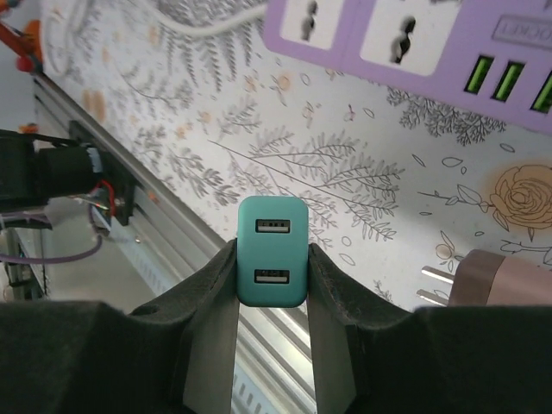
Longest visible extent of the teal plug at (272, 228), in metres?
I'd put the teal plug at (272, 228) at 0.039 metres.
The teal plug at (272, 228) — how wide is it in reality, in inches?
My estimate is 1.0 inches.
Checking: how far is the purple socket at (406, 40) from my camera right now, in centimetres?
The purple socket at (406, 40) sits about 13.2 centimetres away.
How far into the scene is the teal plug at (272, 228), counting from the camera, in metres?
Roughly 0.121 metres from the viewpoint.
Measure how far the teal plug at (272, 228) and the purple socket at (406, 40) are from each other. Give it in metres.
About 0.090 metres apart.
